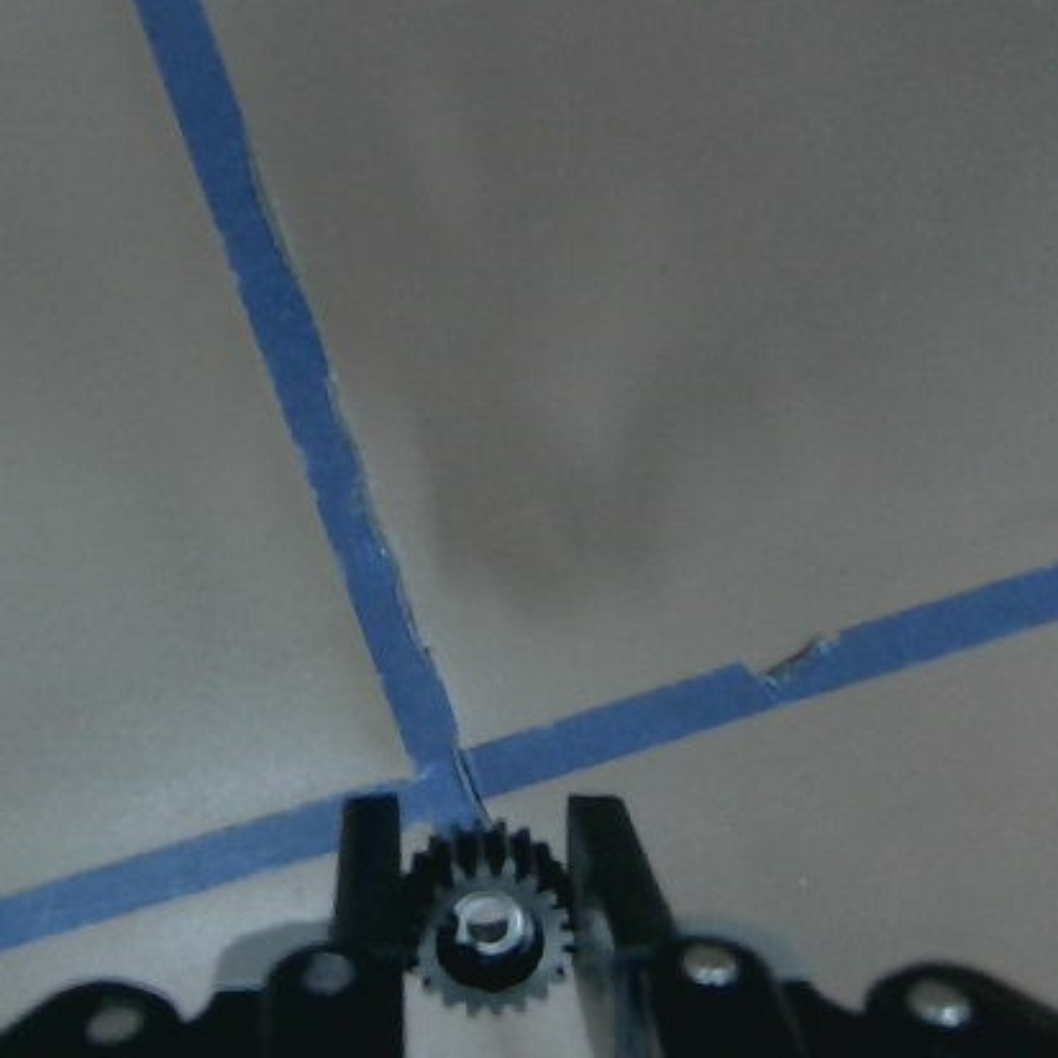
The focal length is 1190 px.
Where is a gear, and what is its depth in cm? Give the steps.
Pixel: (488, 892)
Edge pixels: (483, 829), (496, 1011)
Span in the image = √((496 − 483)² + (1011 − 829)²) = 182 px
Actual span ≈ 2.1 cm
Depth = focal length × actual span ÷ span in the image = 1190 × 2.1 ÷ 182 = 13.7 cm
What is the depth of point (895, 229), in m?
0.190
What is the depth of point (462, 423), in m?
0.197
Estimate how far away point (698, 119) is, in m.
0.188
